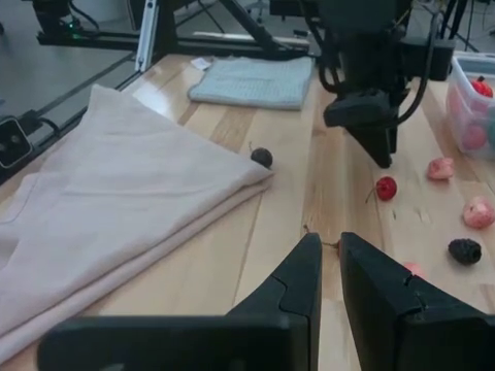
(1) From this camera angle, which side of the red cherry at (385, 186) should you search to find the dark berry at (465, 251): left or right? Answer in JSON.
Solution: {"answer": "right"}
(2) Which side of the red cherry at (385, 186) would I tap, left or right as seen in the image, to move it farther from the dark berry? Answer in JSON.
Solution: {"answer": "right"}
